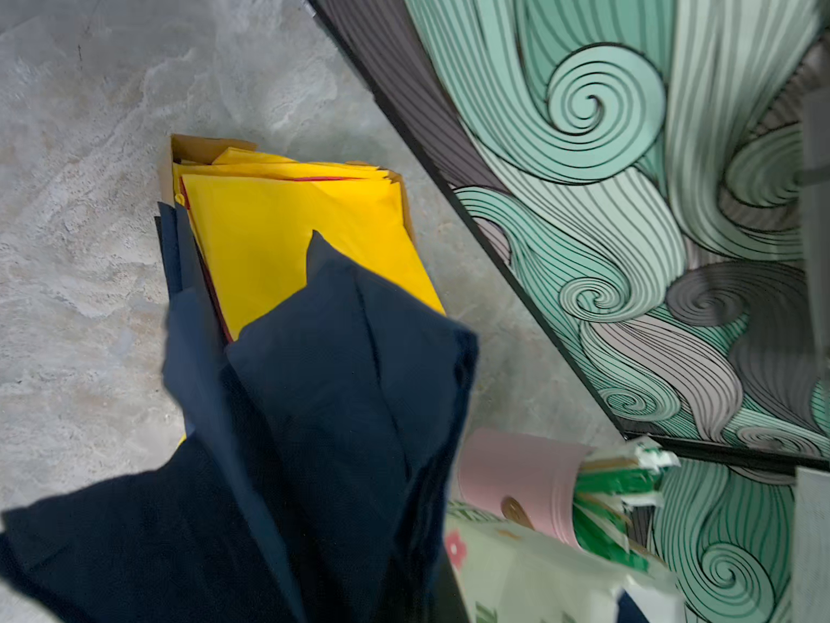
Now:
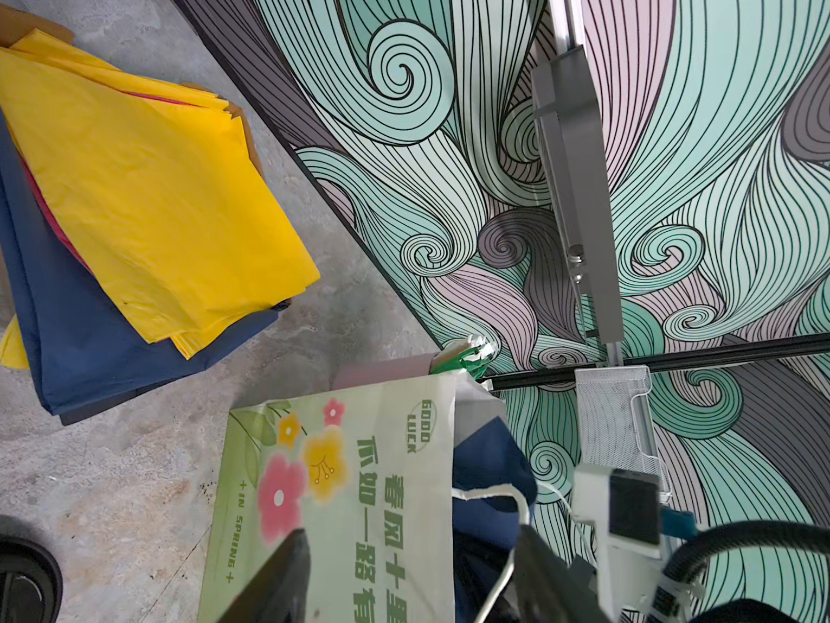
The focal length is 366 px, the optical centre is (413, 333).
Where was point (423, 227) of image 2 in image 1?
[593, 270]
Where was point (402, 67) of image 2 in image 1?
[591, 99]
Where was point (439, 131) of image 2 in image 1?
[632, 168]
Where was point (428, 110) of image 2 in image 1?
[619, 146]
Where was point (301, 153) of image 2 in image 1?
[459, 193]
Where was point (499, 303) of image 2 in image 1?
[686, 363]
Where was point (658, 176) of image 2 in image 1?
out of view
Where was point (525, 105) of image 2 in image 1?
[780, 134]
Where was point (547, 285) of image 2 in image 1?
[769, 356]
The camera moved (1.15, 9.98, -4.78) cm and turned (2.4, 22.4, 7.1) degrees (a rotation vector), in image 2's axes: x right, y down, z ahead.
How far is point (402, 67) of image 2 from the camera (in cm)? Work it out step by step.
Match in image 1: (591, 99)
Lens distortion: small, but non-square pixels can throw off triangulation
Estimated depth ≈ 47.6 cm
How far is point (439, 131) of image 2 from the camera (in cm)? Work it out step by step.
Match in image 1: (632, 168)
Lens distortion: small, but non-square pixels can throw off triangulation
Estimated depth ≈ 53.8 cm
